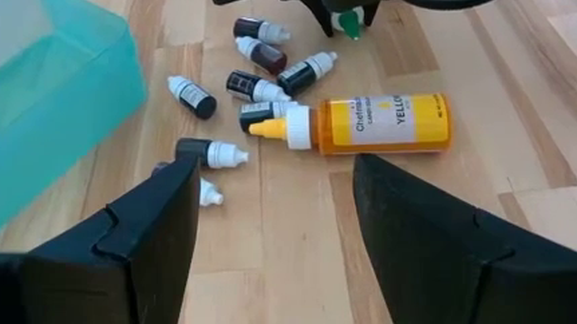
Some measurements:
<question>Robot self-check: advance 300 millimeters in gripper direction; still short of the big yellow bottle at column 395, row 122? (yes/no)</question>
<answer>no</answer>
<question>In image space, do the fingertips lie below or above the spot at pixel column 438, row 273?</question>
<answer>above</answer>
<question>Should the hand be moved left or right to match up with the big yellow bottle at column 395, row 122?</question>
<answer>right</answer>
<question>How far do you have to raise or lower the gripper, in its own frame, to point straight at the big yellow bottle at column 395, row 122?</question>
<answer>42 millimeters down</answer>
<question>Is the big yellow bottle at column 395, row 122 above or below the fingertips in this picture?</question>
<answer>above</answer>
